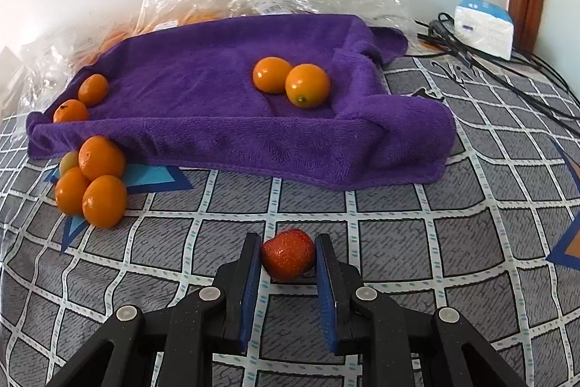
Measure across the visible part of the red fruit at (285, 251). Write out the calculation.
Real size ≈ 1.9 cm
Edges: (276, 235), (300, 274)
Size in pixels = √((300 - 276)² + (274 - 235)²) = 46 px
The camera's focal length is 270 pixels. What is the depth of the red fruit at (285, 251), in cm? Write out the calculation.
Distance = focal length × real size / size in pixels = 270 × 1.9 / 46 = 11.2 cm
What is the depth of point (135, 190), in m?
0.169
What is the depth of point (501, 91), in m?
0.213
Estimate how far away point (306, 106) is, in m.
0.193
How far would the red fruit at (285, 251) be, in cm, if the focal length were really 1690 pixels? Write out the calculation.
Distance = focal length × real size / size in pixels = 1690 × 1.9 / 46 = 69.8 cm
